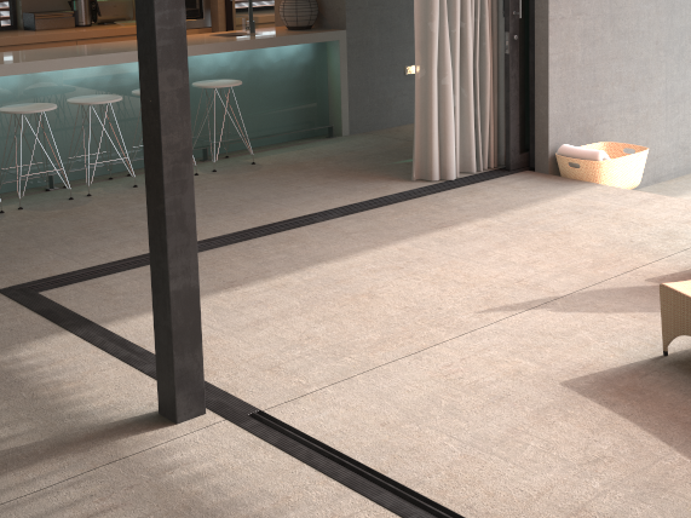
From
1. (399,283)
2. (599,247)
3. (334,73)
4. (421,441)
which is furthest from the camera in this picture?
(334,73)

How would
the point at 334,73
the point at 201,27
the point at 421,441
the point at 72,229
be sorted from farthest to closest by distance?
the point at 201,27
the point at 334,73
the point at 72,229
the point at 421,441

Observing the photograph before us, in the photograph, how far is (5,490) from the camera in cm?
348

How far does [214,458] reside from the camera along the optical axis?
11.9ft

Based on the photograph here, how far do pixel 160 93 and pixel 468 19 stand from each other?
4.06 meters

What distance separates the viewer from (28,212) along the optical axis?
6847mm

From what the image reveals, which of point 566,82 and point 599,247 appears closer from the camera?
point 599,247

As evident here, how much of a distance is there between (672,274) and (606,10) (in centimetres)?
295

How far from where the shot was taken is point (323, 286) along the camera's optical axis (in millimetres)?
5329

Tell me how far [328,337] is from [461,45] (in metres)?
3.25

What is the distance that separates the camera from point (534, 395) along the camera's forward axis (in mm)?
4052

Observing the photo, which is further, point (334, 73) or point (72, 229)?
point (334, 73)

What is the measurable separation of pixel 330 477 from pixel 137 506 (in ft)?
1.95

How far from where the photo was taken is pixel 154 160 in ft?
11.9

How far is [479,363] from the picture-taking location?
14.3ft

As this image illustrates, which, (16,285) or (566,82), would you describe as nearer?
(16,285)

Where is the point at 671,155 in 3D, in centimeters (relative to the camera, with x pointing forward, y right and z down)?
(848, 261, -82)

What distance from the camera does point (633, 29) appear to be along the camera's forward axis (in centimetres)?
785

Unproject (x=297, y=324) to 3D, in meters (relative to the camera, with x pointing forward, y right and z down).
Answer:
(4.83, -0.21, 0.29)

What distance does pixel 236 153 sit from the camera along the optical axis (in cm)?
848

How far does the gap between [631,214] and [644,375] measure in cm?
241

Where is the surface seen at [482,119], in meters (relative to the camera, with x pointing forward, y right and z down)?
(7.53, 0.97, -0.99)

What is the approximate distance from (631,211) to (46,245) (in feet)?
11.3
